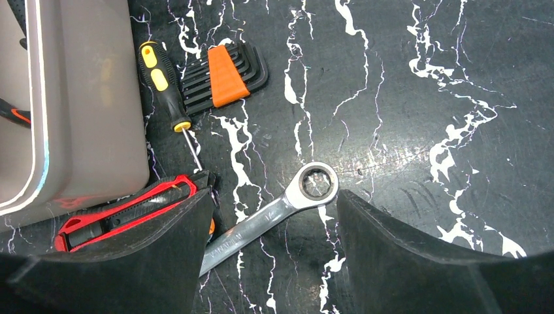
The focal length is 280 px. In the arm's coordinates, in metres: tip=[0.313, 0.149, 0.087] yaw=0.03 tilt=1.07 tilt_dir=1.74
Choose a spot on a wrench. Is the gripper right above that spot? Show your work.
Wrench: pixel (287, 206)
Spot straight below the gripper: (295, 200)
Gap right in the picture ≈ -0.006 m
Gap up in the picture ≈ -0.004 m
Picture right, in the arm's axes = (cos(yaw), sin(yaw)) = (cos(0.03), sin(0.03)) = (1.000, 0.030)
Picture up, in the arm's axes = (-sin(yaw), cos(yaw)) = (-0.030, 1.000)
Move = gap right × picture right + gap up × picture up = -0.006 × (1.000, 0.030) + (-0.004) × (-0.030, 1.000) = (-0.006, -0.004) m
Goal = tip + move = (0.313, 0.149) + (-0.006, -0.004) = (0.307, 0.145) m
Distance to move = √((-0.006)² + (-0.004)²) = 0.007 m
Lined up (within 0.02 m)? 0.007 < 0.02, so yes
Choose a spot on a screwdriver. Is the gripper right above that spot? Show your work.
Screwdriver: pixel (160, 82)
Spot straight below the gripper: (295, 200)
Gap right in the picture ≈ -0.109 m
Gap up in the picture ≈ 0.099 m
Picture right, in the arm's axes = (cos(yaw), sin(yaw)) = (cos(0.03), sin(0.03)) = (1.000, 0.030)
Picture up, in the arm's axes = (-sin(yaw), cos(yaw)) = (-0.030, 1.000)
Move = gap right × picture right + gap up × picture up = -0.109 × (1.000, 0.030) + 0.099 × (-0.030, 1.000) = (-0.112, 0.096) m
Goal = tip + move = (0.313, 0.149) + (-0.112, 0.096) = (0.201, 0.245) m
Distance to move = √((-0.112)² + 0.096²) = 0.148 m
Lined up (within 0.02 m)? 0.148 ≥ 0.02, so no
